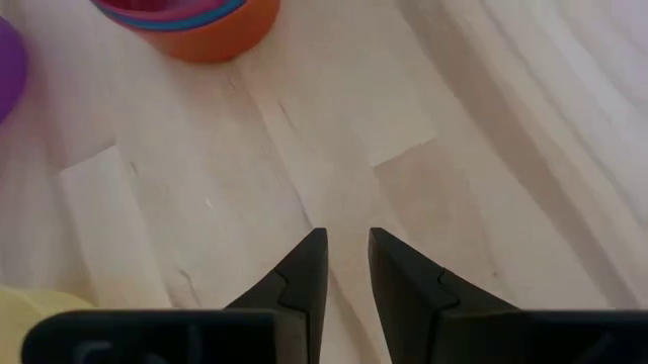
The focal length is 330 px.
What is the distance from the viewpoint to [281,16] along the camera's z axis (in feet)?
0.710

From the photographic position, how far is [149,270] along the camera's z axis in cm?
18.8

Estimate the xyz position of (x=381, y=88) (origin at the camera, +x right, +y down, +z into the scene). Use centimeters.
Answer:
(3.7, -5.9, 20.3)

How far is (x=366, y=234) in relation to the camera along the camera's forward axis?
186 mm

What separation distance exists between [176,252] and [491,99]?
20.9 centimetres

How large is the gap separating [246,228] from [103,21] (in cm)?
17.6

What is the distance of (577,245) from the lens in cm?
17.9

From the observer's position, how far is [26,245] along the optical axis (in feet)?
0.639

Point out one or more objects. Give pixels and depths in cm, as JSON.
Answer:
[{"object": "orange bowl", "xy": [219, 40], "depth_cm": 18.9}]

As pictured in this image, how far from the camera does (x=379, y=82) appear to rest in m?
0.204

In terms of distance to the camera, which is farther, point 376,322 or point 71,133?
point 71,133

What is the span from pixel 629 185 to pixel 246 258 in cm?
22.2

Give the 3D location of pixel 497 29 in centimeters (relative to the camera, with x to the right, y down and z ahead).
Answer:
(11.3, -9.9, 20.8)

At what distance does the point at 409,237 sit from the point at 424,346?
0.122 metres

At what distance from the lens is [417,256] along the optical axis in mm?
84

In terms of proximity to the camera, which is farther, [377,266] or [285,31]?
[285,31]

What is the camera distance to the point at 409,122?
198 mm

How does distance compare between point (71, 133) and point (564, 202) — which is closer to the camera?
point (564, 202)
